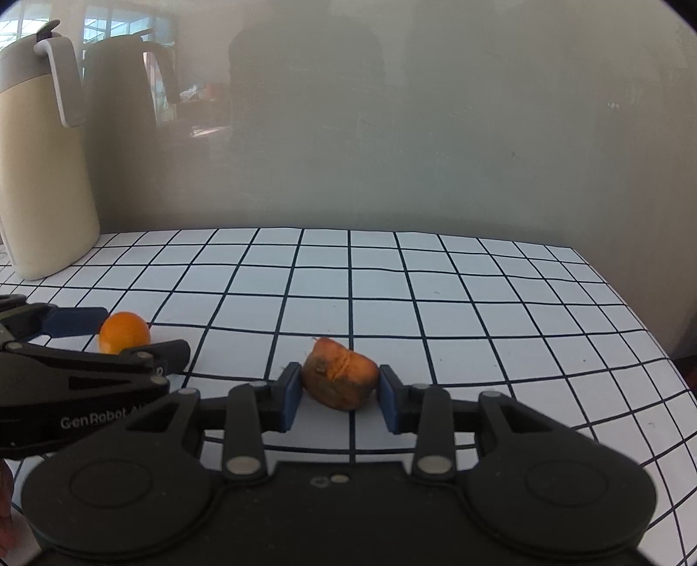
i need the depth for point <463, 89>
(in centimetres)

The camera is 26.7 centimetres from point <463, 89>.

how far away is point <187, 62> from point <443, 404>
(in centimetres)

Best guess: 37.4 centimetres.

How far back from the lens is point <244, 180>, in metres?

Roughly 0.328 metres from the viewpoint.

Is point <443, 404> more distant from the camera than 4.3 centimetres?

yep

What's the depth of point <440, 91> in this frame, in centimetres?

Around 27.0 centimetres.

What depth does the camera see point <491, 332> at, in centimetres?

19.9 centimetres.

